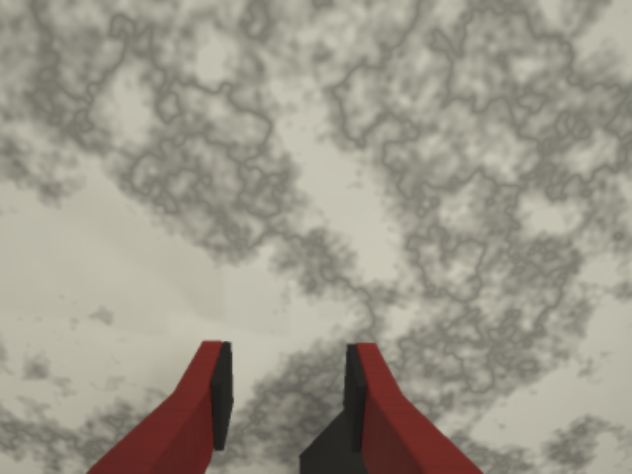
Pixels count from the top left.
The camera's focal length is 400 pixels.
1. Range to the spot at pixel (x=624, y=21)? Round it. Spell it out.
Eleven centimetres
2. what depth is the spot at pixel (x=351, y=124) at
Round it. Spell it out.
Eleven centimetres
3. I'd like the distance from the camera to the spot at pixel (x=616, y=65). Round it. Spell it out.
Twelve centimetres
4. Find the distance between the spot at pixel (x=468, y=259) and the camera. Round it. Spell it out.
Thirteen centimetres
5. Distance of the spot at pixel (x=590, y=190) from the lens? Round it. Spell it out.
Thirteen centimetres
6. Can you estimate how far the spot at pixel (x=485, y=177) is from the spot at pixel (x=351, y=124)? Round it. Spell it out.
Four centimetres
